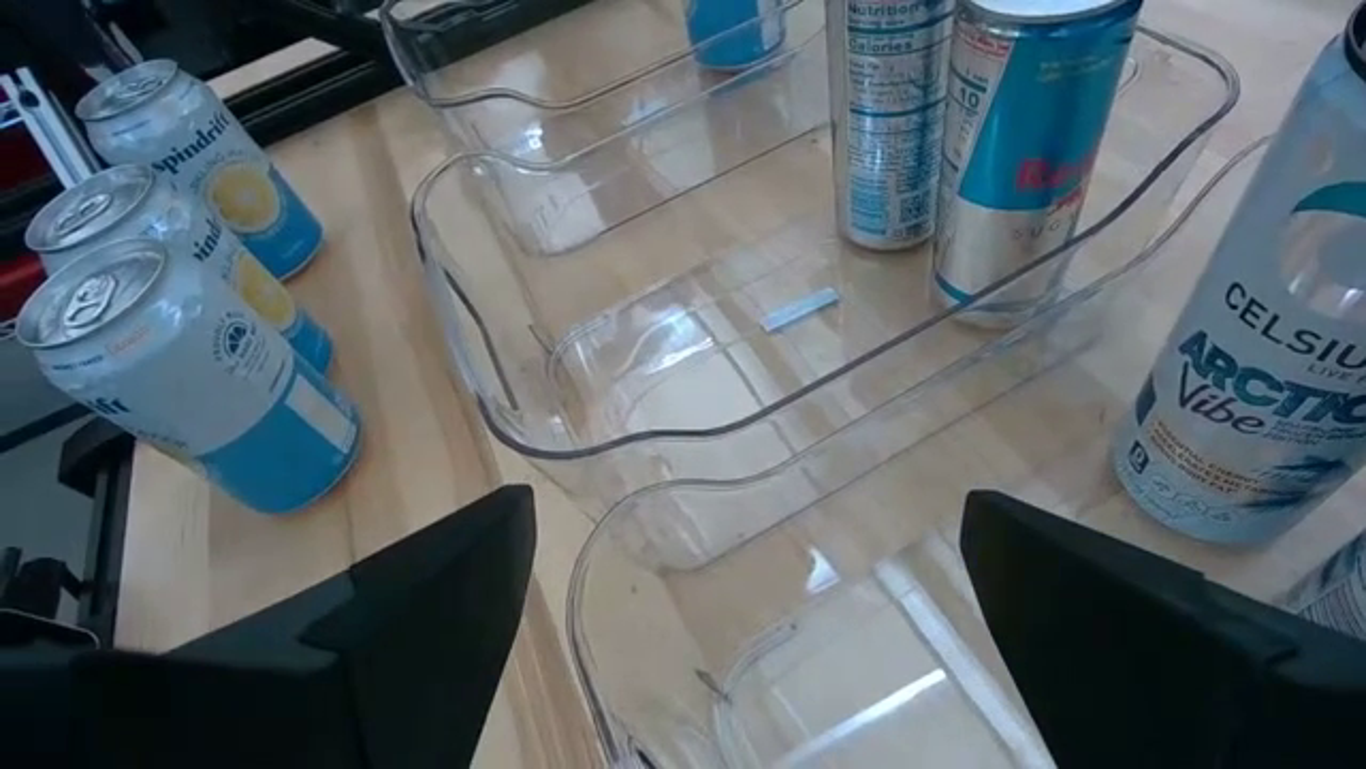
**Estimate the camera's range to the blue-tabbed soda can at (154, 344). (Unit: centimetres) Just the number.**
24.5

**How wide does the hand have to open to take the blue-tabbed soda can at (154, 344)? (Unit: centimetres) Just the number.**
6.4

